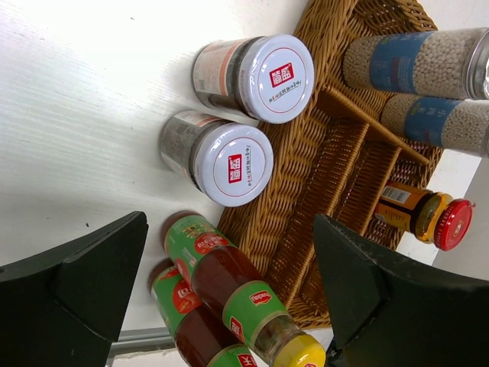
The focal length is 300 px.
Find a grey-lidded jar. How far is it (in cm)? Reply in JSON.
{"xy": [438, 63], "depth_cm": 26.2}
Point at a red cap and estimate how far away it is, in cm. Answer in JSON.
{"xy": [452, 225], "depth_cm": 33.9}
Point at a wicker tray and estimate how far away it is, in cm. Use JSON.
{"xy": [337, 157], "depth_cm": 35.6}
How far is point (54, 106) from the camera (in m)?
0.224
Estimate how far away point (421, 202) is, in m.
0.363
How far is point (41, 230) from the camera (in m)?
0.247
